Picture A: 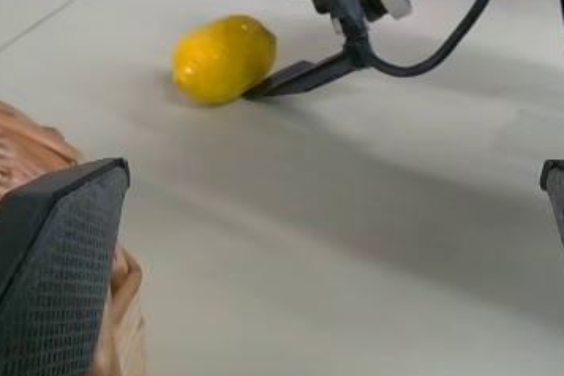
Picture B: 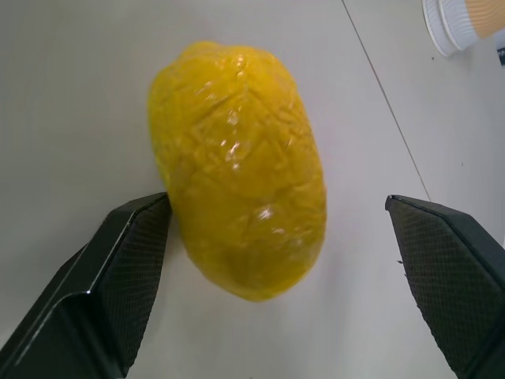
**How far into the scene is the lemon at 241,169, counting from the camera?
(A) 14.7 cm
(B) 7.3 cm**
B

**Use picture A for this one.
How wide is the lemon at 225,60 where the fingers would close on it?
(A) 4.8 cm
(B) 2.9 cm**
A

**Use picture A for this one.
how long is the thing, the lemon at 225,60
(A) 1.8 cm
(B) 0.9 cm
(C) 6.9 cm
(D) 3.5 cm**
C

